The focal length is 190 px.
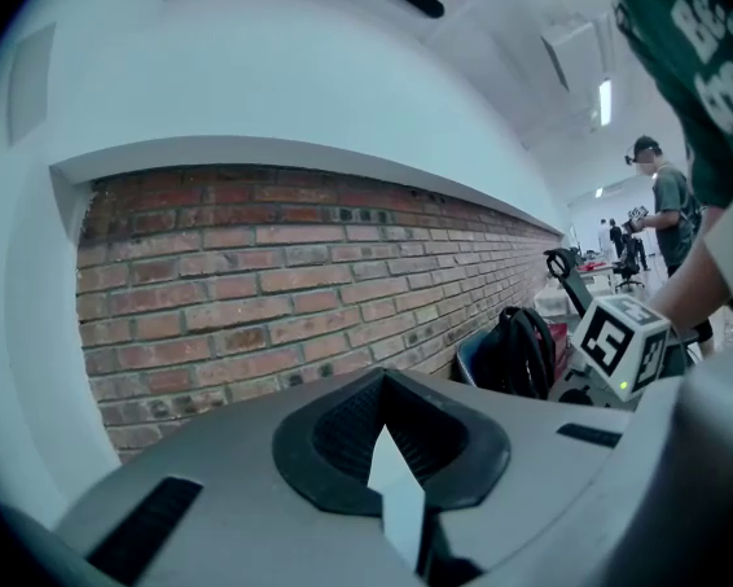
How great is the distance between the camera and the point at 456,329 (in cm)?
73.7

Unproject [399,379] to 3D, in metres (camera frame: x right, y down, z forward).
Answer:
(0.017, 0.045, 0.097)

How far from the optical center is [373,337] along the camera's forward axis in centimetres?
55.3

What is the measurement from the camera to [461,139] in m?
0.730

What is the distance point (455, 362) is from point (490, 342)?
17.3cm

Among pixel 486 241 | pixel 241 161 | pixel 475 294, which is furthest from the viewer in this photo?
pixel 486 241

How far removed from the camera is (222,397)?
13.99 inches

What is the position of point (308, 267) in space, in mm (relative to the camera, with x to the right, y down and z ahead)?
(-147, -65, 486)

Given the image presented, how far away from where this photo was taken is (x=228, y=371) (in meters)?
0.371

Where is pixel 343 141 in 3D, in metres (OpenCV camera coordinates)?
(-0.060, -0.368, 0.399)

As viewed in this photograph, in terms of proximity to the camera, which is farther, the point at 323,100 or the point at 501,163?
the point at 501,163

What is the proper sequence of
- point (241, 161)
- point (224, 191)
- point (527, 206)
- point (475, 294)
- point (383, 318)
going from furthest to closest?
1. point (527, 206)
2. point (475, 294)
3. point (383, 318)
4. point (224, 191)
5. point (241, 161)

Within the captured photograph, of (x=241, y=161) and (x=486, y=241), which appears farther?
(x=486, y=241)

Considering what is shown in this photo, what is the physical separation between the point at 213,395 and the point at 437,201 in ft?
3.312

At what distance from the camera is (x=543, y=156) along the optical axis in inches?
80.42

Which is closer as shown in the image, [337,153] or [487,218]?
[337,153]

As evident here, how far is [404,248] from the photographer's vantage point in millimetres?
652

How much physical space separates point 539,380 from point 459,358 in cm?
30.5

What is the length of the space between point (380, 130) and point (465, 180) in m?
0.427

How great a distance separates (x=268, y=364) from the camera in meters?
0.415

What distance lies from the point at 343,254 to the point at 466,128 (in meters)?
1.059

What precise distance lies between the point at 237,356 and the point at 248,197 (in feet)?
1.244

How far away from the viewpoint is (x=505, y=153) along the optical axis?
1147mm
